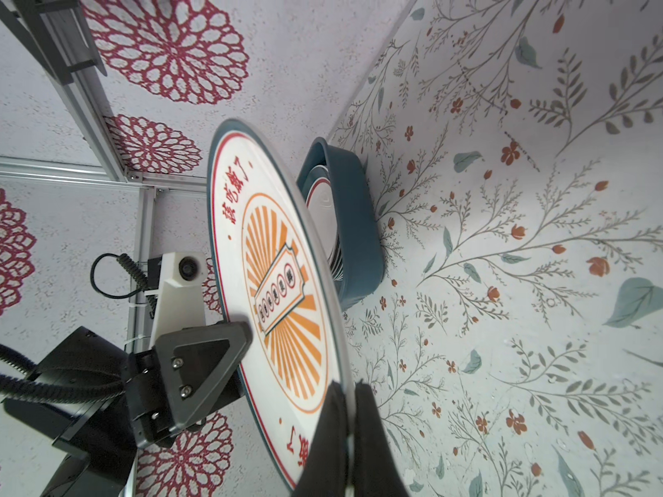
Query: Camera distance of the point at (x=42, y=37) (inches)?
Result: About 10.5 in
Query: Pick the farther one: the point at (x=509, y=97) or the point at (x=640, y=99).
Result: The point at (x=509, y=97)
Query: What depth would a depth sensor at the camera report for the point at (x=213, y=473) (inches)?
Result: About 25.8 in
Query: Could you tell me how far apart the point at (x=50, y=120) and the point at (x=356, y=125) really are (inches)?
Result: About 22.0 in
Query: Could you work out the distance between the point at (x=33, y=322) and the point at (x=509, y=97) (inches)?
Result: About 34.6 in
Query: What's the front-to-back distance from the point at (x=356, y=125) to the point at (x=50, y=120), relative to the camera (inches)?
Result: About 3.2 in
